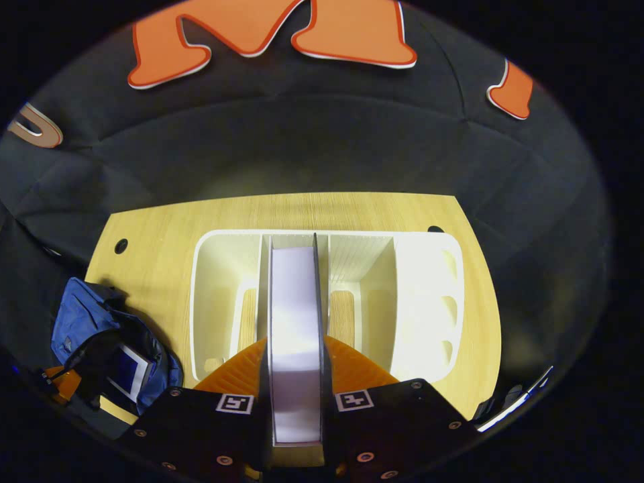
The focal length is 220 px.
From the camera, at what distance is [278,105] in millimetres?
249

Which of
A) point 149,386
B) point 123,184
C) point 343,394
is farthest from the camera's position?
point 123,184

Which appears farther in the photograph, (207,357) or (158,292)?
(158,292)

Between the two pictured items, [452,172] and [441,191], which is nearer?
[452,172]

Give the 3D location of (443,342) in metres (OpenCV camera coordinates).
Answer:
(0.166, 0.145, 0.220)

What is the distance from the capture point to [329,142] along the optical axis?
34.1 cm

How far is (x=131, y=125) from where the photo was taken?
0.642 ft

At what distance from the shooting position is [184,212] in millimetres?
480

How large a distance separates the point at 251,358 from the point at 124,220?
683mm

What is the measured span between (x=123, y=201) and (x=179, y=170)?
0.251 m

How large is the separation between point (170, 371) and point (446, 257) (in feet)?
1.689

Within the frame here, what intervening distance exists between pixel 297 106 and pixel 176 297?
0.461 m

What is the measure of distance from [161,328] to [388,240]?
46.2cm

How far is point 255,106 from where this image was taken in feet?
0.800

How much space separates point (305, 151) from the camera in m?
0.360

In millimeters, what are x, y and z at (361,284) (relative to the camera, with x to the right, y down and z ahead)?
(74, 90, 387)

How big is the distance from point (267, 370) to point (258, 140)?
0.363 metres

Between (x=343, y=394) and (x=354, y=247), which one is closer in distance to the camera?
(x=343, y=394)

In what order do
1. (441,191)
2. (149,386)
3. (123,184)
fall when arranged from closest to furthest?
(149,386)
(123,184)
(441,191)

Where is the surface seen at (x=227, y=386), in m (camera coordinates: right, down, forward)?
(-0.041, 0.079, 0.072)

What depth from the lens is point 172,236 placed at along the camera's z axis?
438mm

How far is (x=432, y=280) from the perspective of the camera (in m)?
0.251

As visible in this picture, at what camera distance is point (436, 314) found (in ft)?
0.785
